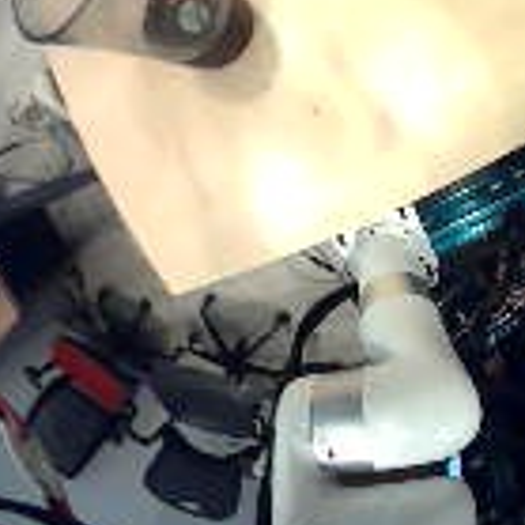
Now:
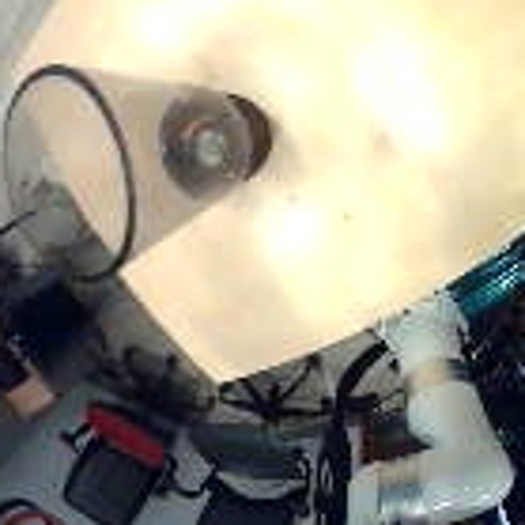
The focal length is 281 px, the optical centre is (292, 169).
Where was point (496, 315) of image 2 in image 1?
[467, 270]
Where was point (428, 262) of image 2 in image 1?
[398, 174]
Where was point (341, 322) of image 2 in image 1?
[305, 232]
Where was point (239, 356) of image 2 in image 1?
[200, 262]
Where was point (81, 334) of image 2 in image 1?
[58, 273]
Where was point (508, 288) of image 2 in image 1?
[482, 233]
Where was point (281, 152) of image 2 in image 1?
[262, 45]
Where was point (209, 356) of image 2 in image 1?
[169, 258]
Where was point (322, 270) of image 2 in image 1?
[290, 168]
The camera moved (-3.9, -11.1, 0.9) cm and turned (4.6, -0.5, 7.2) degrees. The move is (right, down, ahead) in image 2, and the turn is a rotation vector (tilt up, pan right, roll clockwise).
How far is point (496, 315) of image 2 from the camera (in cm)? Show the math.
In image 1: (467, 270)
Lens distortion: too large to triangulate
Estimated depth ≈ 43.2 cm
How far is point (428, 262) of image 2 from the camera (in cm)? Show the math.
In image 1: (398, 174)
Lens distortion: too large to triangulate
Estimated depth ≈ 35.5 cm
